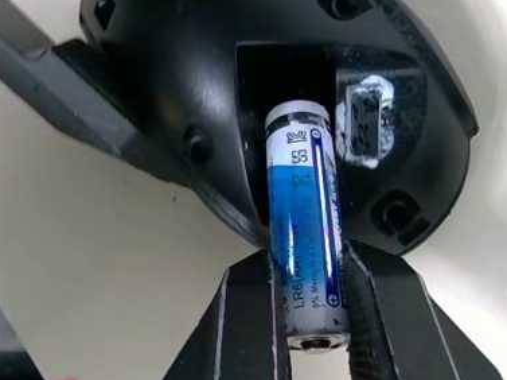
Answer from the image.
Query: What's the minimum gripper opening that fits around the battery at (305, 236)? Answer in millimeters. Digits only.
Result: 13
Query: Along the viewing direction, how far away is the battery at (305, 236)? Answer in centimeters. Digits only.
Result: 9.3
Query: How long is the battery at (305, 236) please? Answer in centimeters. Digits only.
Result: 5.0
